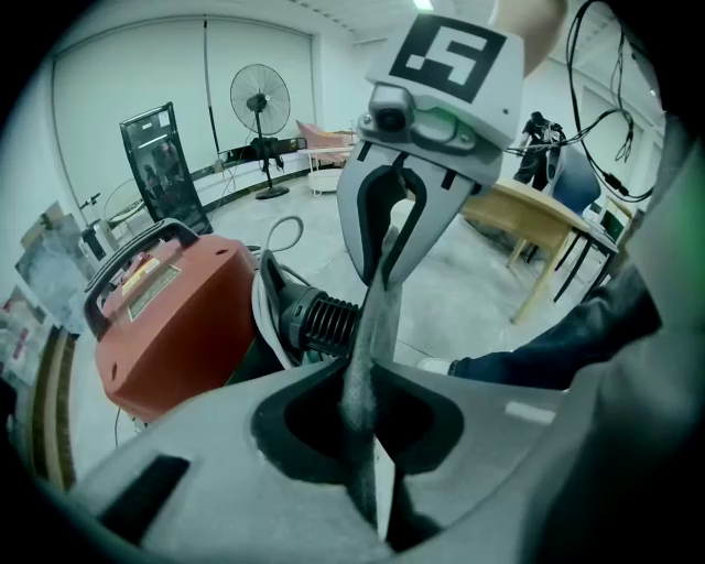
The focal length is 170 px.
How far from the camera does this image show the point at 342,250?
2.917 feet

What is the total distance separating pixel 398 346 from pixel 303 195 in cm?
171.7

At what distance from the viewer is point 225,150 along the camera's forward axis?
1511 mm

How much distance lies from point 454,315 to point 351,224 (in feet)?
2.081

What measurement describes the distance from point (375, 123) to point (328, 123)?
11.310 ft

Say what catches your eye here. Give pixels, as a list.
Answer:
- dust bag [366,343]

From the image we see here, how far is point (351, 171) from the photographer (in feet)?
0.393

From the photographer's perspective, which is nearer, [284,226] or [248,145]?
[284,226]

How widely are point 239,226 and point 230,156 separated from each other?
144.9 cm

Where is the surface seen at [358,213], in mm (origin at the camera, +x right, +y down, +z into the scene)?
(5, -50, 125)

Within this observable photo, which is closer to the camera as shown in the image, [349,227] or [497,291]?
[349,227]

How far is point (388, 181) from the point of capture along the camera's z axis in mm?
130

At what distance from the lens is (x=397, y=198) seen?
17.6 cm

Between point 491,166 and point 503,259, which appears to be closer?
point 491,166

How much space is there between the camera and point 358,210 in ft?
0.410

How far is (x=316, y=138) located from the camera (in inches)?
74.80

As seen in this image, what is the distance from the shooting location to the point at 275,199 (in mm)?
1591

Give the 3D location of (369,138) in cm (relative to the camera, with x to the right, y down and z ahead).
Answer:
(1.3, -10.4, 10.3)
